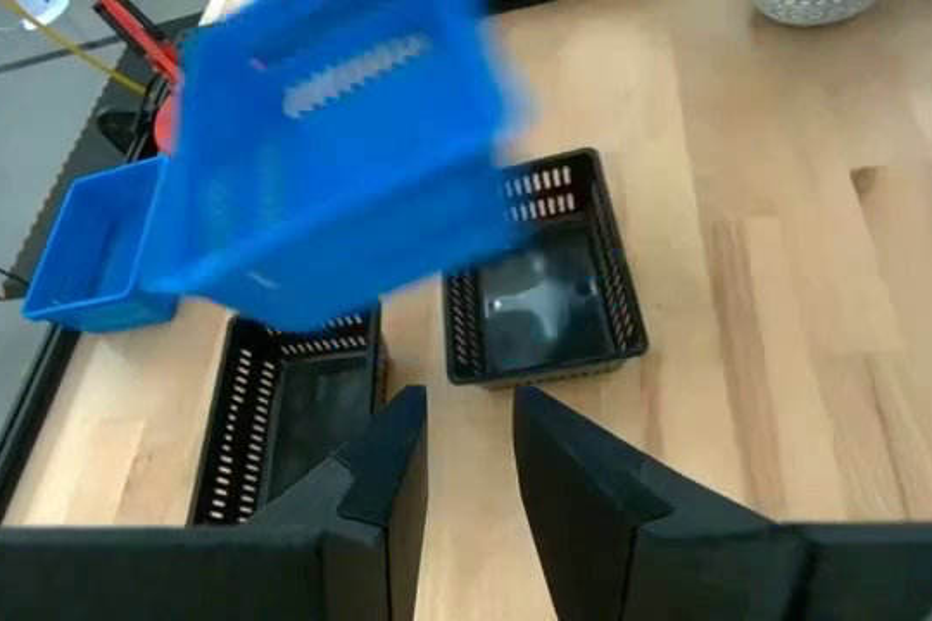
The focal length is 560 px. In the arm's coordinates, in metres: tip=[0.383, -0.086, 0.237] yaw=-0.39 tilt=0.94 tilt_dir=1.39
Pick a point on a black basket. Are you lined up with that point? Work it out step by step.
Black basket: pixel (541, 307)
Where the gripper would land, going straight down: (565, 573)
Error right in the picture ~ 0.005 m, ignoring height (the point only appears left of the landing spot because of the viewpoint)
Error up in the picture ~ 0.166 m
Picture right, in the arm's axes = (cos(yaw), sin(yaw)) = (cos(-0.39), sin(-0.39)) = (0.925, -0.380)
Picture up, in the arm's axes = (-sin(yaw), cos(yaw)) = (0.380, 0.925)
Move = error right * picture right + error up * picture up = 0.005 * (0.925, -0.380) + 0.166 * (0.380, 0.925) = (0.068, 0.152) m
Target = tip + move = (0.383, -0.086) + (0.068, 0.152) = (0.451, 0.066) m
Distance to move = sqrt(0.068**2 + 0.152**2) = 0.167 m
Lined up (within 0.02 m)? 0.167 >= 0.02, so no
